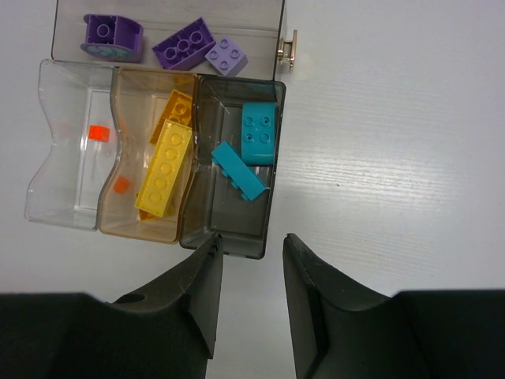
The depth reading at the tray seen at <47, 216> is 32.1 cm.
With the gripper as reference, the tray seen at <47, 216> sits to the left.
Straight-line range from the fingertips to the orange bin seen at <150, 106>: 26.3 cm.
